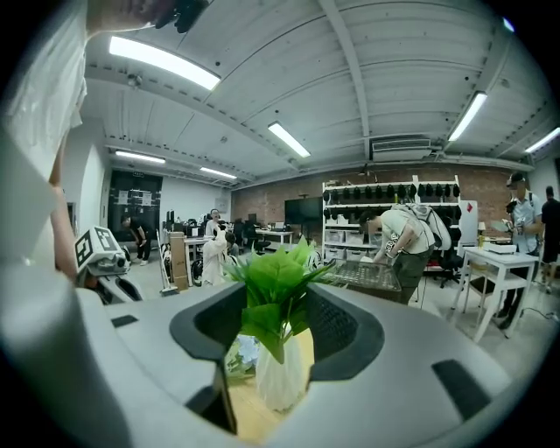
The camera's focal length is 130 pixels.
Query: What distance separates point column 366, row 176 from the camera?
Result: 2.6 m
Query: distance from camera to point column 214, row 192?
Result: 5.3 m
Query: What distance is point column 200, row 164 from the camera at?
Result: 3.4 m
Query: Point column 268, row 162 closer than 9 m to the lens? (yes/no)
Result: yes
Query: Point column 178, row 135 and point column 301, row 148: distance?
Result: 2.7 m
